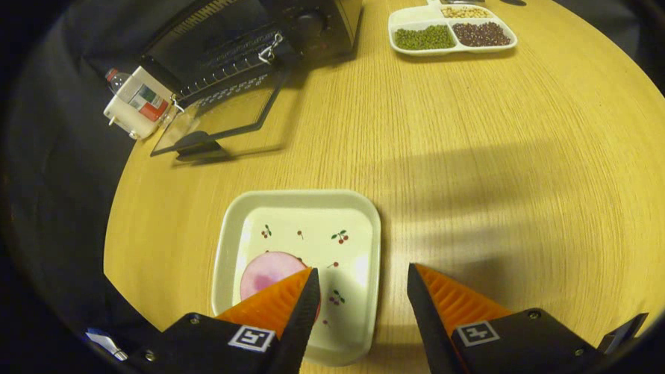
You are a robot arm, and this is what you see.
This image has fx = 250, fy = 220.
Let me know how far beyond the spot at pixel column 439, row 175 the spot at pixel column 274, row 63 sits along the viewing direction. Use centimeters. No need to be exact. The camera's distance to the spot at pixel column 274, row 63 is greater than its distance to the spot at pixel column 439, row 175 by 8 cm.
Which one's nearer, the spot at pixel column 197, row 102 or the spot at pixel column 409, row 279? Of the spot at pixel column 197, row 102 and the spot at pixel column 409, row 279, the shallower in depth is the spot at pixel column 409, row 279.
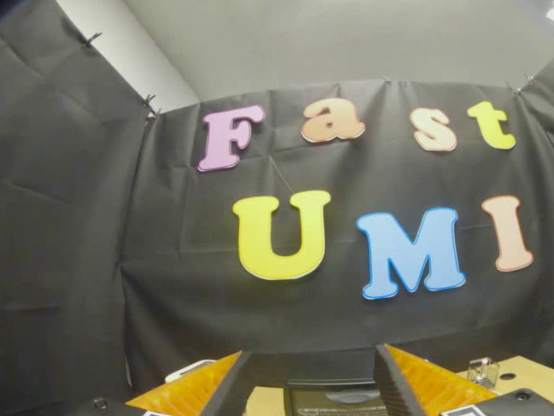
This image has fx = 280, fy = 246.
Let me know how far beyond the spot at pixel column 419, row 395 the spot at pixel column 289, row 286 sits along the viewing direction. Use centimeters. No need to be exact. The camera's distance to the spot at pixel column 289, row 286 is greater than its distance to the spot at pixel column 419, row 395 by 79 cm.
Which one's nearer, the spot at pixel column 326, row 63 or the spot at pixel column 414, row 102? Of the spot at pixel column 326, row 63 and the spot at pixel column 414, row 102, the shallower in depth is the spot at pixel column 414, row 102.
